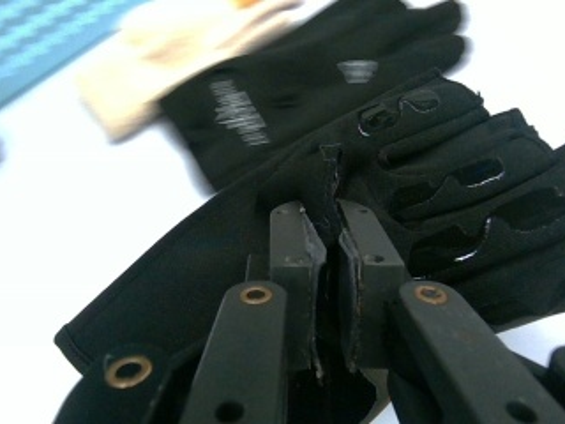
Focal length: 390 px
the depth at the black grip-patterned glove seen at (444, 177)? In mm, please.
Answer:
It's about 142 millimetres away.
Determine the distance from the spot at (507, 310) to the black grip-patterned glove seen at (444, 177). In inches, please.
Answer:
I'd say 2.0 inches.
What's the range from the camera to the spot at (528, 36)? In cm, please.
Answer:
It's about 25.1 centimetres away.
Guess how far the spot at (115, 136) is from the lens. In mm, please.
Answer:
It's about 255 millimetres away.
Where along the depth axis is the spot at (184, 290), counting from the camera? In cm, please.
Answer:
Close to 13.4 centimetres.
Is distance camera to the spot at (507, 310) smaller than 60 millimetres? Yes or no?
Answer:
no
